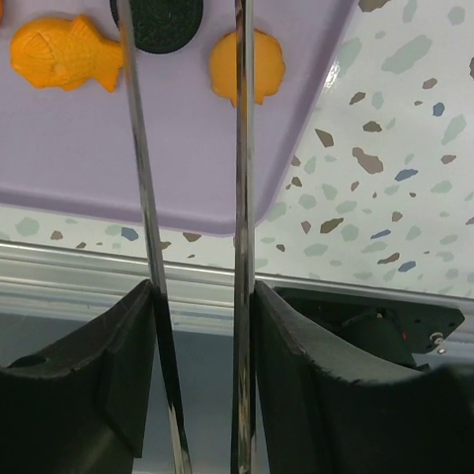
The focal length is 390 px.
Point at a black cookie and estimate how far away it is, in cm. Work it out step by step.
Pixel: (160, 20)
Edges: (133, 27), (198, 27)
Size in pixels = 198 − 133 = 65 px
Real size ≈ 3.3 cm
Depth = focal length × real size ÷ size in pixels = 390 × 3.3 ÷ 65 = 19.8 cm
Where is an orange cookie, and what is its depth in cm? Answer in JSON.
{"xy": [267, 65], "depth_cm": 20.7}
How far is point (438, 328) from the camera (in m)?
0.402
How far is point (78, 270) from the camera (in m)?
0.334
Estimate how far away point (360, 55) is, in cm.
22.5
